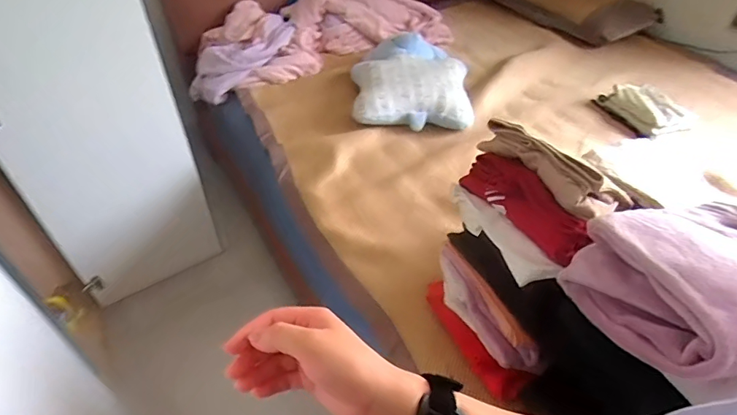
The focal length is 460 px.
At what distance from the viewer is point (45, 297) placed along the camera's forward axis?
127.1cm

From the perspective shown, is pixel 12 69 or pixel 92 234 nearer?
pixel 12 69

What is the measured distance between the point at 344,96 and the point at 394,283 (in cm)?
75.6

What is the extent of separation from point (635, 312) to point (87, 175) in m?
1.274

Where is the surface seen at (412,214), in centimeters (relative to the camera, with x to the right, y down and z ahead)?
(10.8, 1.7, 112.2)

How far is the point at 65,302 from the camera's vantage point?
130.3 centimetres

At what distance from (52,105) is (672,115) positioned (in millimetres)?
1712

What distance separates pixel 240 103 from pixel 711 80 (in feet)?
5.177

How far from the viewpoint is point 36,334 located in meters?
0.829

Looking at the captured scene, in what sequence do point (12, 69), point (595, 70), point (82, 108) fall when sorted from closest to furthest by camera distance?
1. point (12, 69)
2. point (82, 108)
3. point (595, 70)

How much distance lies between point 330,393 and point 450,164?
3.397 ft

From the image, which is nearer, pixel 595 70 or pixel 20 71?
pixel 20 71

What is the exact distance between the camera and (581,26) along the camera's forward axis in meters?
1.937

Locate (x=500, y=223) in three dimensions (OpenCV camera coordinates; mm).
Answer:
(217, 27, 750)

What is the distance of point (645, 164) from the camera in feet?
4.660

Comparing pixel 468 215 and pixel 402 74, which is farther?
pixel 402 74

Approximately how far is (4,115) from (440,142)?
3.543 feet

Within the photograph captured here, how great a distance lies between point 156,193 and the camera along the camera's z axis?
1344 mm

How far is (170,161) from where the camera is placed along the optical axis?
1.298 meters

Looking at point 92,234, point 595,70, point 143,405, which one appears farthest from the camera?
point 595,70

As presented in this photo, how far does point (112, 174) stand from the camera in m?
1.247

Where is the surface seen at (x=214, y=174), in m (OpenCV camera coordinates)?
(-0.640, -0.135, 1.895)

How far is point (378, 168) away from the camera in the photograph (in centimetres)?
129.1
